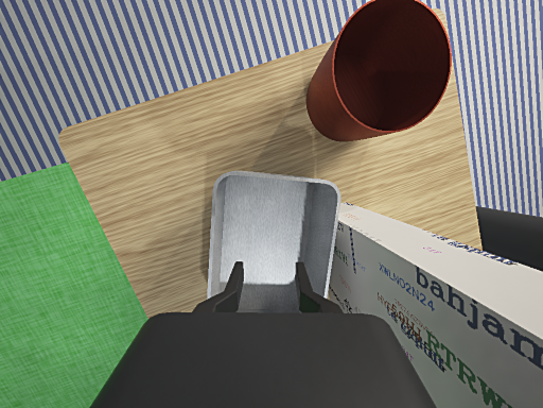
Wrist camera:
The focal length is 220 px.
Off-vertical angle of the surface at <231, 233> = 90°
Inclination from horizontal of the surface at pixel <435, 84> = 90°
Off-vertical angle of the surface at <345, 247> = 0°
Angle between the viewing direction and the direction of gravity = 11°
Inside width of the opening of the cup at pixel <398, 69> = 10 cm
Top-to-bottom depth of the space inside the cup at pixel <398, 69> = 8 cm
